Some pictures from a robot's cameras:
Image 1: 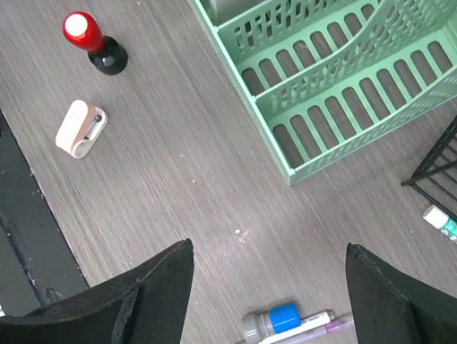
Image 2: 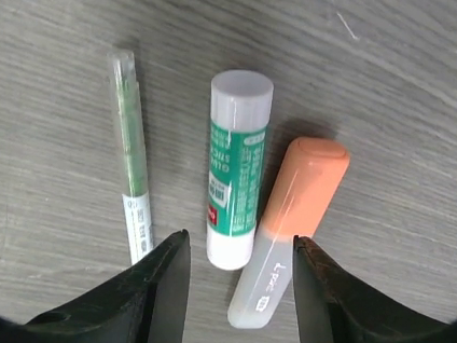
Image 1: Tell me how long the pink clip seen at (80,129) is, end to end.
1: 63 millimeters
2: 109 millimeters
1
